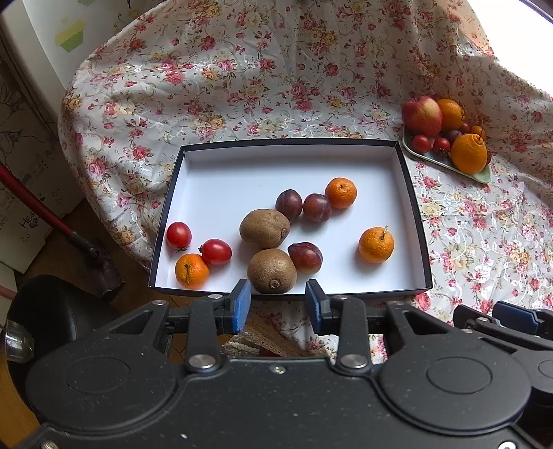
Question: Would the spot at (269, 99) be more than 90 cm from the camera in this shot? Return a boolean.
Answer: false

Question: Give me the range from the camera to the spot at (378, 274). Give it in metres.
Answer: 0.290 m

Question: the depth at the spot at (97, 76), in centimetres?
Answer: 27.1 cm

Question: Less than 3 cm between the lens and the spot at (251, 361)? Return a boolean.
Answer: false

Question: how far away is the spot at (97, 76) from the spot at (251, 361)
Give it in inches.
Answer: 17.0 in

